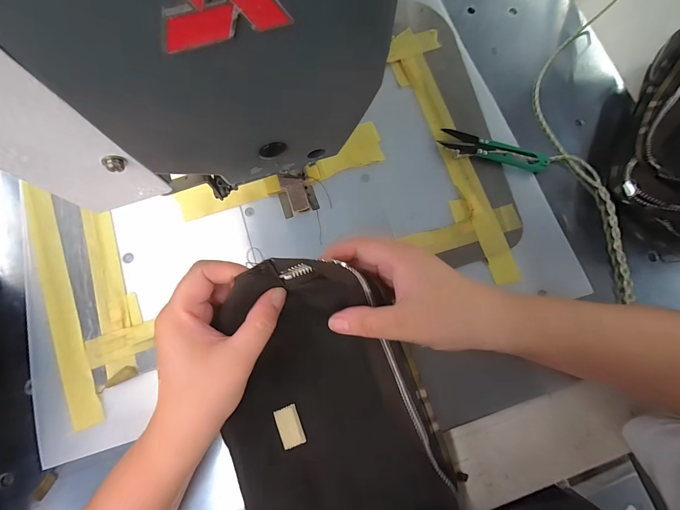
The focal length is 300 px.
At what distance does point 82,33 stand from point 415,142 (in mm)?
264

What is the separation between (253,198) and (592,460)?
1.250 feet

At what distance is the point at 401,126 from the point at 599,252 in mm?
233

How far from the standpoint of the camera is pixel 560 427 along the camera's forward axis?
0.263 metres

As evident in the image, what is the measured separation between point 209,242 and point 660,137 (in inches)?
15.78

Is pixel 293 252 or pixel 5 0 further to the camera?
pixel 293 252

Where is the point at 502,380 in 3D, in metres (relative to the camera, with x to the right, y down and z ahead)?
(0.204, 0.157, 0.375)

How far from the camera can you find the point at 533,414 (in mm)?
263

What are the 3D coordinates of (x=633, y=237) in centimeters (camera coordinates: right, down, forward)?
(29.5, -1.8, 30.2)

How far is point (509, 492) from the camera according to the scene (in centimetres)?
24.8

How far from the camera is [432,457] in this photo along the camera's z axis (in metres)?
0.226

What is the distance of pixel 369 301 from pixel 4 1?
194 millimetres

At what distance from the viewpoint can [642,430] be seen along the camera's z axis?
233 mm

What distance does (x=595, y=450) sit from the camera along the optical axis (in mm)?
260

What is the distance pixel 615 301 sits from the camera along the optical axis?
0.283 metres

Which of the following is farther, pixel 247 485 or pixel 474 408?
pixel 474 408

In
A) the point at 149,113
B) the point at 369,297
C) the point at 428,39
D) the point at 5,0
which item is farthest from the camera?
the point at 428,39

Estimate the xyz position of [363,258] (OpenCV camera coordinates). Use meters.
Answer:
(0.017, 0.002, 0.214)

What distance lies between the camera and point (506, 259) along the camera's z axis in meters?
0.276

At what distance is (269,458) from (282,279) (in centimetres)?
14.7

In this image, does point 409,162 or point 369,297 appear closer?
point 369,297

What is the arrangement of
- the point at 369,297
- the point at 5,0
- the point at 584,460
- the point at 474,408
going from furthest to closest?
the point at 474,408 → the point at 584,460 → the point at 369,297 → the point at 5,0

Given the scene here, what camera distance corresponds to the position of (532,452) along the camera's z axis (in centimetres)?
25.8
